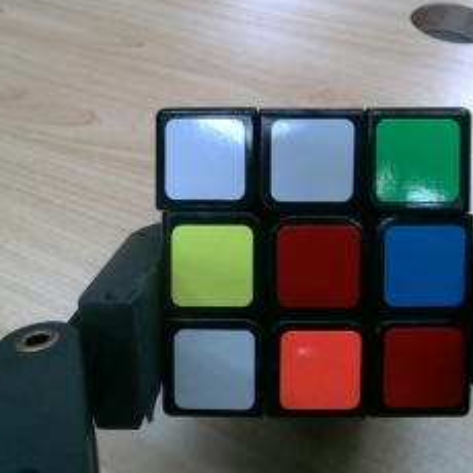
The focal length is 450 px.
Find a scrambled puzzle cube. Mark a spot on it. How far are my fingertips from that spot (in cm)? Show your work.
Where the fingertips would meet: pixel (305, 252), depth ≈ 11.2 cm
Scrambled puzzle cube: pixel (313, 260), depth ≈ 8.0 cm
Ahead = object depth − fingertip depth = 8.0 − 11.2 = -3.2 cm
Right of the fingertips ≈ -0.1 cm
Down from the fingertips ≈ 0.0 cm
Distance = √(ahead² + right² + down²) = √((-3.2)² + (-0.1)² + 0.0²) = 3.2 cm
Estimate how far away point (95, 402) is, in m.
0.070
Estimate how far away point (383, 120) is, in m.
0.079
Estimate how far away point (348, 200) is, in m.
0.081
